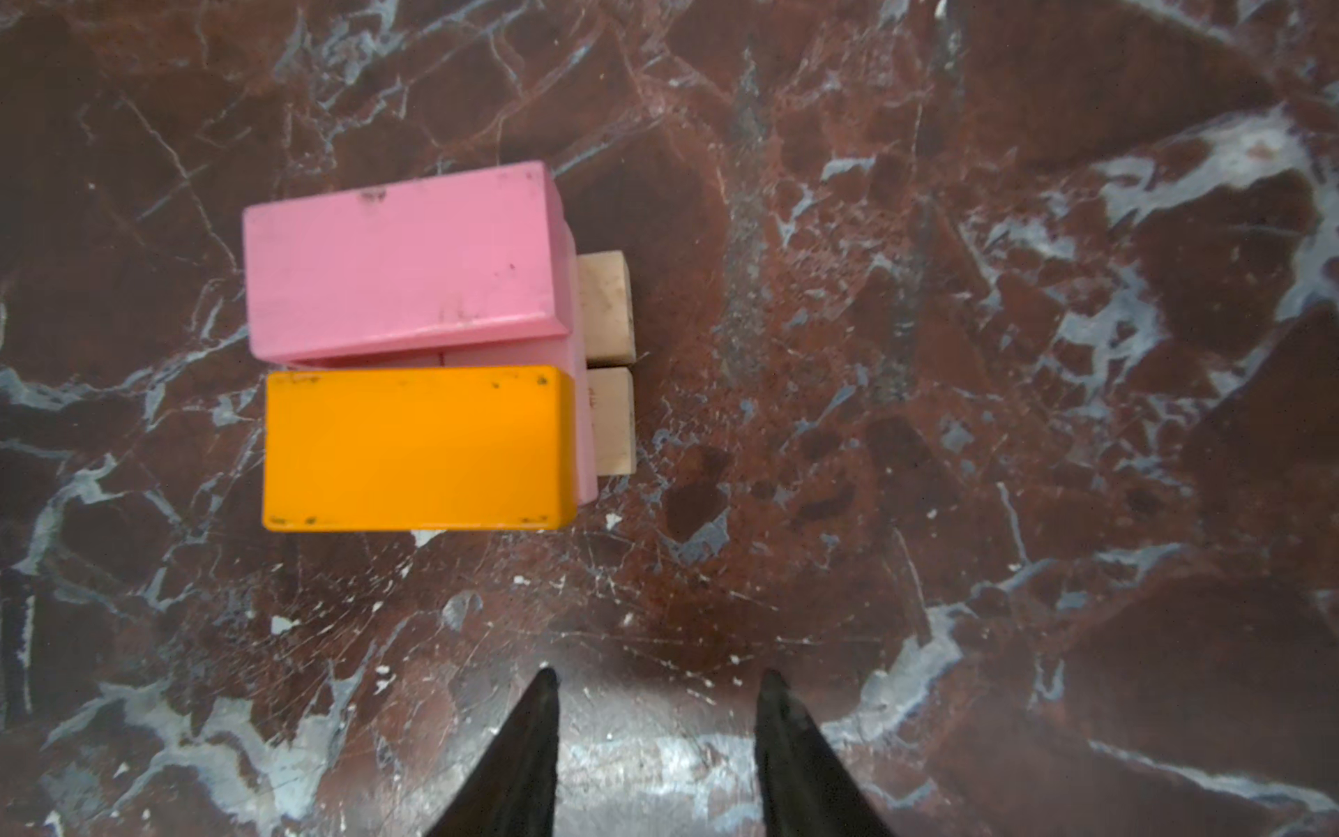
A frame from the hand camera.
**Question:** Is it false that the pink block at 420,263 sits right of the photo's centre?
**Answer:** Yes

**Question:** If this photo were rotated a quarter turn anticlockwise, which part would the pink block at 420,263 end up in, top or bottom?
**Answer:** Bottom

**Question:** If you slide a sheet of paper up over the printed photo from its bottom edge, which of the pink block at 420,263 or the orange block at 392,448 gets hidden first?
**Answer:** The orange block

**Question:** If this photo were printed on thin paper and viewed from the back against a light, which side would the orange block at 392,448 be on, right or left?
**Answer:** Right

